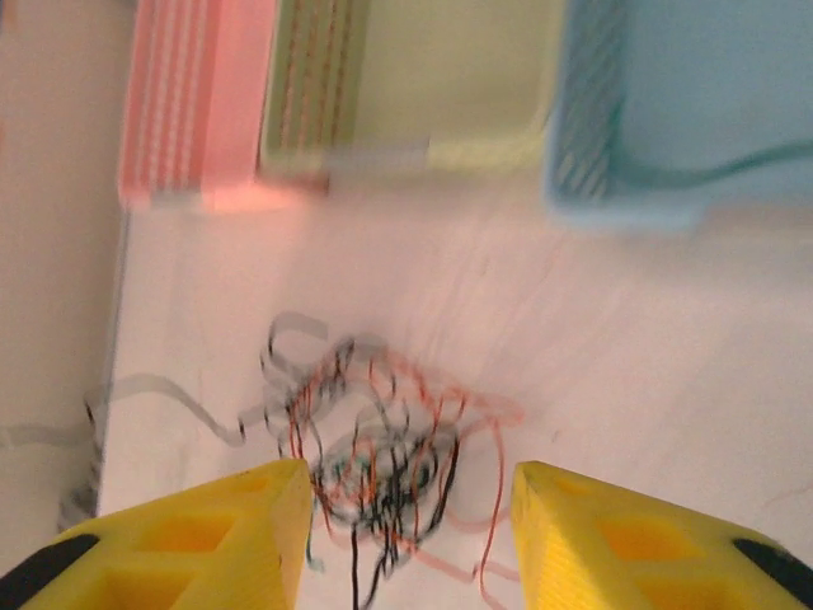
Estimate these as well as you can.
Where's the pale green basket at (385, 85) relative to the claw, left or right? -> Left
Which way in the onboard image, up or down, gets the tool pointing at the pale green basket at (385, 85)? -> Up
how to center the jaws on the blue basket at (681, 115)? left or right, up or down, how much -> Right: 14.3 cm, up: 4.5 cm
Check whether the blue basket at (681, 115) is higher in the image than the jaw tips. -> Yes
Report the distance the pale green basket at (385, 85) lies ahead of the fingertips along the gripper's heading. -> Around 34.9 cm
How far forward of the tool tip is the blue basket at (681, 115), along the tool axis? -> Around 21.0 cm
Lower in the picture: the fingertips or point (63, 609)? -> Point (63, 609)
